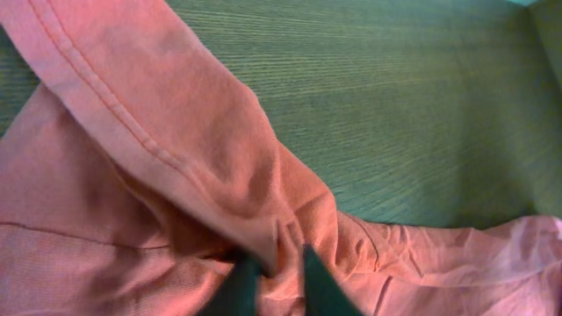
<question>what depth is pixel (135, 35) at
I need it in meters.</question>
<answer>0.13m from the camera.</answer>
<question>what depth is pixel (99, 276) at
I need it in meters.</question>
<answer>0.11m from the camera.</answer>
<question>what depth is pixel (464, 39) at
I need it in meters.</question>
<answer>0.38m from the camera.</answer>
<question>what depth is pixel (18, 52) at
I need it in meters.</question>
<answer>0.12m from the camera.</answer>
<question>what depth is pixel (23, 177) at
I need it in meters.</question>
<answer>0.10m from the camera.</answer>
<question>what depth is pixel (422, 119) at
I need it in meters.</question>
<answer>0.28m from the camera.</answer>
